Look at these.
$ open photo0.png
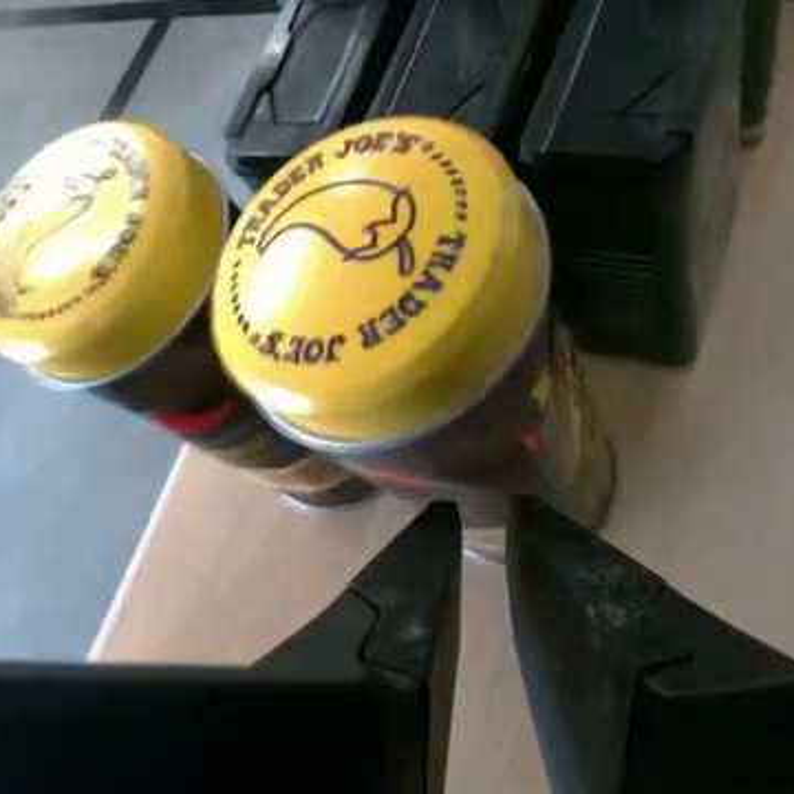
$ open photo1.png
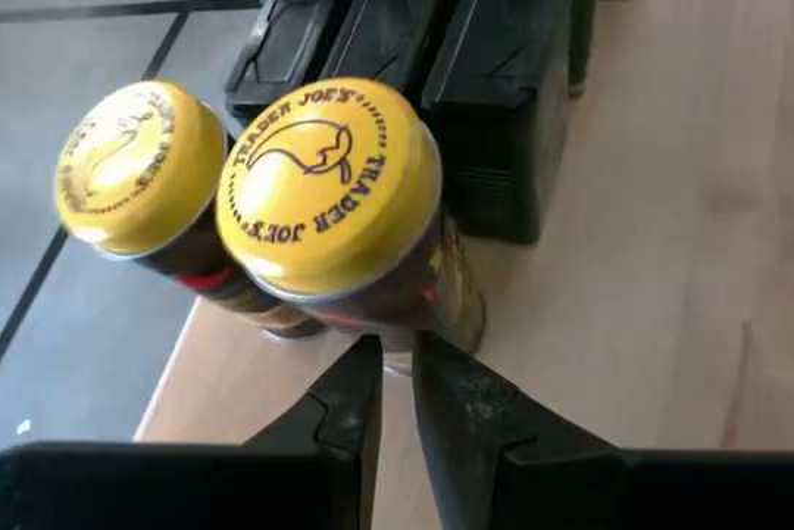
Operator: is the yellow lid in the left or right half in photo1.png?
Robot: left
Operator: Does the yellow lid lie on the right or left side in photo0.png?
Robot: left
